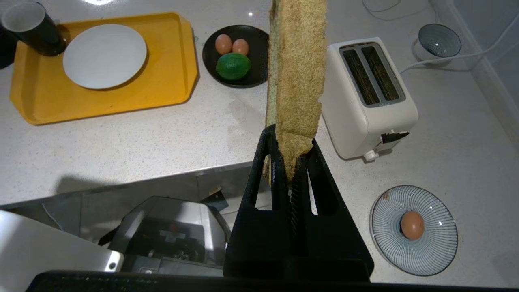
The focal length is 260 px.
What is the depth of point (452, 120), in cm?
67.8
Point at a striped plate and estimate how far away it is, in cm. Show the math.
Pixel: (438, 252)
Opposite edges: (385, 259), (442, 202)
Apparent span = √((442 - 385)² + (259 - 202)²) = 81 px
Actual span ≈ 18.0 cm
Distance from the camera = focal length × actual span / apparent span = 260 × 18.0 / 81 = 57.8 cm
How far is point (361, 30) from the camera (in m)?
0.776
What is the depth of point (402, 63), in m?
0.741
